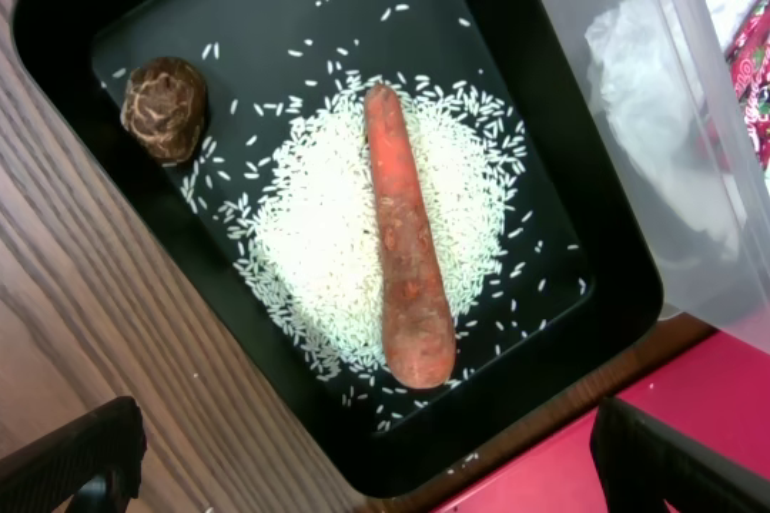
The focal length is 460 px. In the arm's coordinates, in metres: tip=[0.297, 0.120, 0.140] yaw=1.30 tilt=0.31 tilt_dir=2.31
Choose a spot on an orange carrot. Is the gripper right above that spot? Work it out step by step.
Orange carrot: at (419, 341)
Going straight down, the gripper lands at: (321, 267)
Error right in the picture: about 0.043 m
Error up in the picture: about -0.028 m
Picture right, in the arm's axes = (cos(yaw), sin(yaw)) = (cos(1.30), sin(1.30)) = (0.267, 0.964)
Picture up, in the arm's axes = (-sin(yaw), cos(yaw)) = (-0.964, 0.267)
Move = error right * picture right + error up * picture up = 0.043 * (0.267, 0.964) + (-0.028) * (-0.964, 0.267) = (0.038, 0.034) m
Target = tip + move = (0.297, 0.120) + (0.038, 0.034) = (0.335, 0.154) m
Distance to move = sqrt(0.038^2 + 0.034^2) = 0.051 m
Lined up (within 0.02 m)? 0.051 >= 0.02, so no
